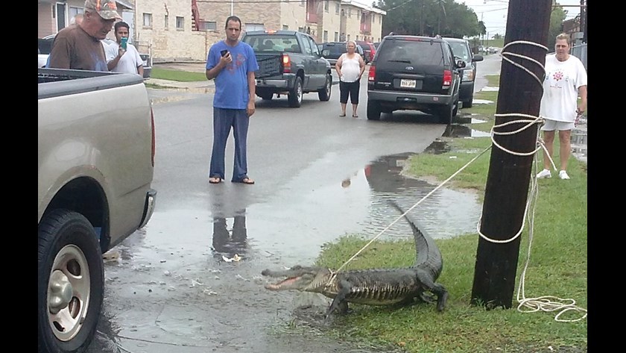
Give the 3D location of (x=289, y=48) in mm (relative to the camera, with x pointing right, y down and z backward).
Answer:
(-627, -3424, -20375)

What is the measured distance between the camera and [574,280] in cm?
545

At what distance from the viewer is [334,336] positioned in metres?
4.54

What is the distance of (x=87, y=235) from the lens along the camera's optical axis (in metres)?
4.13

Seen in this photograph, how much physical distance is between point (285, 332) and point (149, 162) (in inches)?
54.7

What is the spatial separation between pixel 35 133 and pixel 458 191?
6.39m

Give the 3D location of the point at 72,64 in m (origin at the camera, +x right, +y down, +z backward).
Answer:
(-2.01, -0.93, -6.37)

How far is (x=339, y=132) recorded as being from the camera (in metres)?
15.0

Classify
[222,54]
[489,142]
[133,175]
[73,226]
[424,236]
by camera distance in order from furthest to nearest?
[489,142] → [222,54] → [424,236] → [133,175] → [73,226]

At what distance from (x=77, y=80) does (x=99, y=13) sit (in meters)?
2.21

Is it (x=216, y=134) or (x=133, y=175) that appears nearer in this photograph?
(x=133, y=175)

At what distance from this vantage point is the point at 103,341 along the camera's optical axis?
445 cm

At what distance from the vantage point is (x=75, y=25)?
654 centimetres

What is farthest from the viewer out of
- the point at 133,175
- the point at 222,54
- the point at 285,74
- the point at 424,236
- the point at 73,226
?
the point at 285,74

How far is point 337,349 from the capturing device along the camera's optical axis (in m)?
4.34

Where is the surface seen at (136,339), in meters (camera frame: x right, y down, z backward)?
(-1.04, 0.96, -4.50)

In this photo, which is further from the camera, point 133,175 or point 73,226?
point 133,175

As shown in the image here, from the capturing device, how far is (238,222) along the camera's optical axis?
7453mm

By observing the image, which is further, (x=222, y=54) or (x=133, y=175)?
(x=222, y=54)

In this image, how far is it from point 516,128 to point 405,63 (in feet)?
38.5

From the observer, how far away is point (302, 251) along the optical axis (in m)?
6.43

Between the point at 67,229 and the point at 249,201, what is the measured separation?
4456mm

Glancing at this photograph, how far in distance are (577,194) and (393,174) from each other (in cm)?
270
